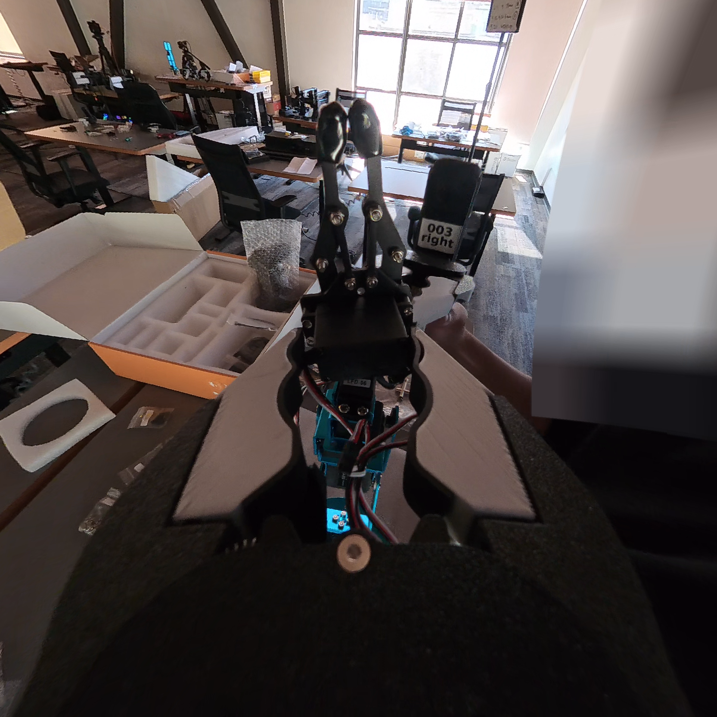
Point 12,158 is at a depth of 4.3 m.
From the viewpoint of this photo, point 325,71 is 4.9 m away.
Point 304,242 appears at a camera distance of 3.1 m.
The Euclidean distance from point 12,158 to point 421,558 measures 7.2 m.
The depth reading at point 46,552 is 0.4 m.
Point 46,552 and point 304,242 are 3.1 m apart.
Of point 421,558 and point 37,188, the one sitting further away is point 37,188.
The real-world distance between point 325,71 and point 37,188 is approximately 4.5 m.
